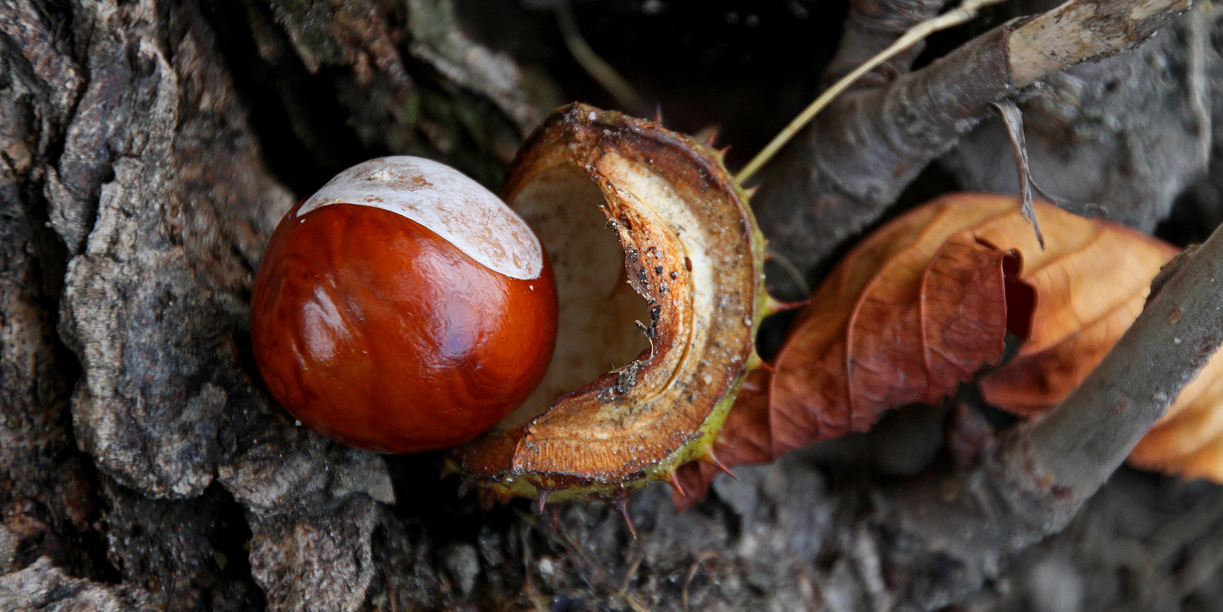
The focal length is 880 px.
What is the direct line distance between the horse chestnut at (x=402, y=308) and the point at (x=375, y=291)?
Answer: 0.3 centimetres
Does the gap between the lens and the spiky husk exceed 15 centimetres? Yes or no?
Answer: no
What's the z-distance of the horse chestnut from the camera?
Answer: 8.9 centimetres
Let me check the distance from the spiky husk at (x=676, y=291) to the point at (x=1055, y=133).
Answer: 6.4 centimetres
